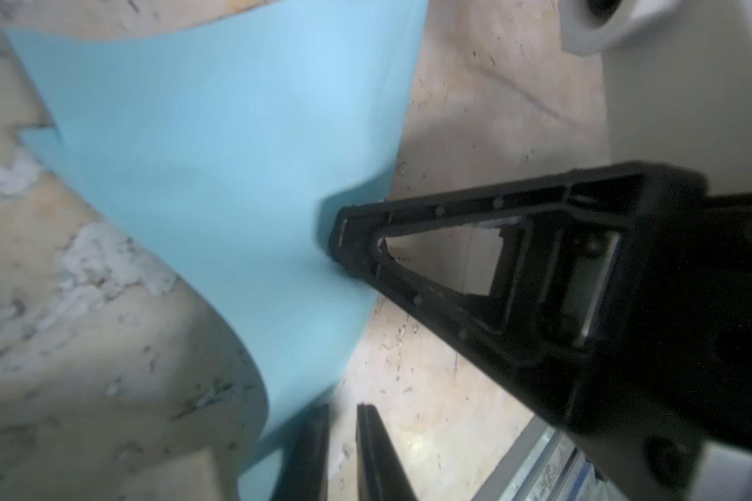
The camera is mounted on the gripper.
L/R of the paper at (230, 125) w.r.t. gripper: left
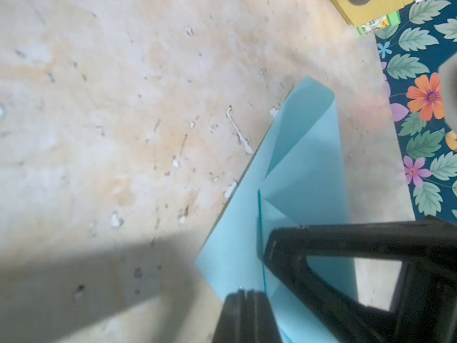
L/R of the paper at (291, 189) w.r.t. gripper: right
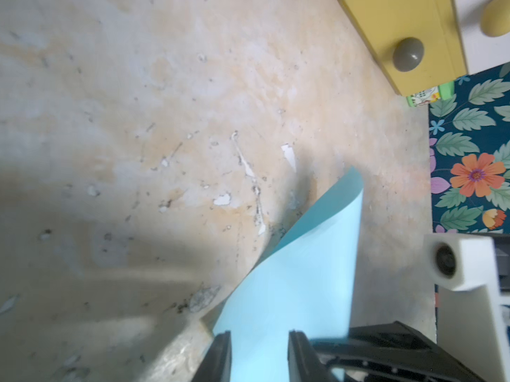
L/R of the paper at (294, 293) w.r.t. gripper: right
